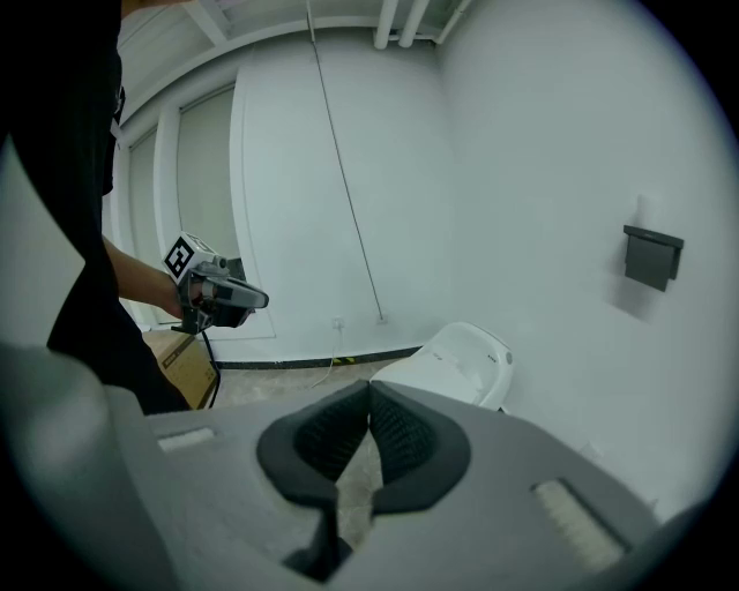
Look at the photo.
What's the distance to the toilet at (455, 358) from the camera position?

About 0.78 meters from the camera.

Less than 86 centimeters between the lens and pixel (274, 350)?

no

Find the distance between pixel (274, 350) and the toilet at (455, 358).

They're about 1.38 meters apart.

